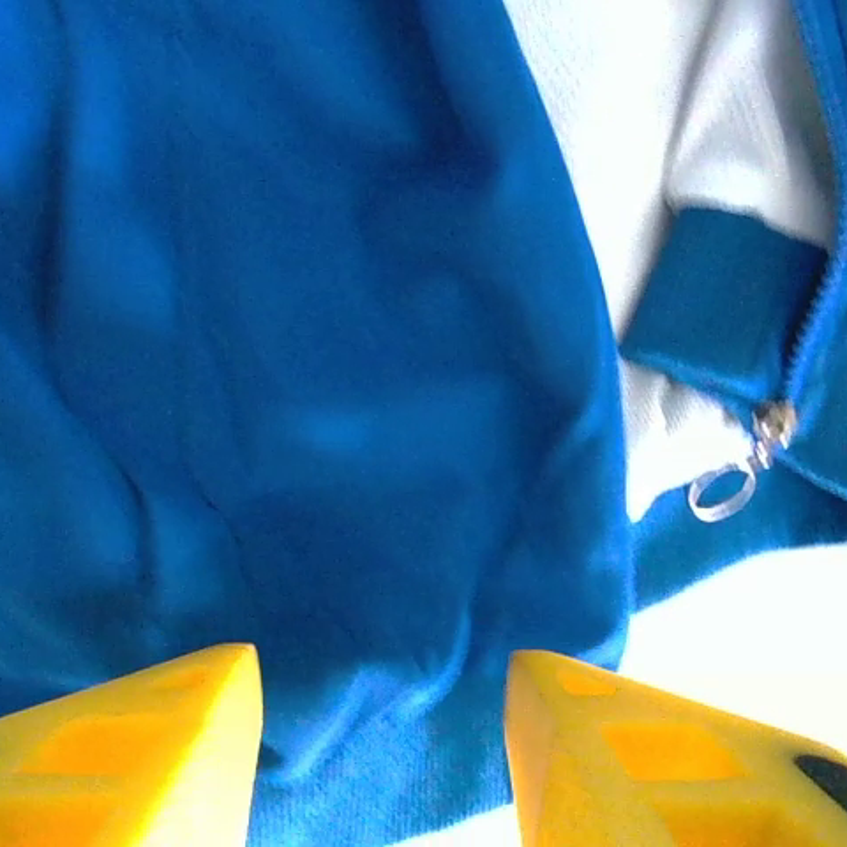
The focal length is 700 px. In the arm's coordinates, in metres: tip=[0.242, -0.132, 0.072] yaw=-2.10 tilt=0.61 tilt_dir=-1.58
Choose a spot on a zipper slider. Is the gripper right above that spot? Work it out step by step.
Zipper slider: at (773, 426)
Going straight down, the gripper lands at: (262, 577)
Error right in the image ≈ 0.152 m
Error up in the image ≈ 0.018 m
Image right, in the arm's axes = (cos(yaw), sin(yaw)) = (cos(-2.10), sin(-2.10)) = (-0.505, -0.863)
Image up, in the arm's axes = (-sin(yaw), cos(yaw)) = (0.863, -0.505)
Move = error right * image right + error up * image up = 0.152 * (-0.505, -0.863) + 0.018 * (0.863, -0.505) = (-0.061, -0.140) m
New position = tip + move = (0.242, -0.132) + (-0.061, -0.140) = (0.181, -0.272) m
Distance to move = sqrt((-0.061)^2 + (-0.140)^2) = 0.153 m
Lined up (within 0.02 m)? 0.153 >= 0.02, so no
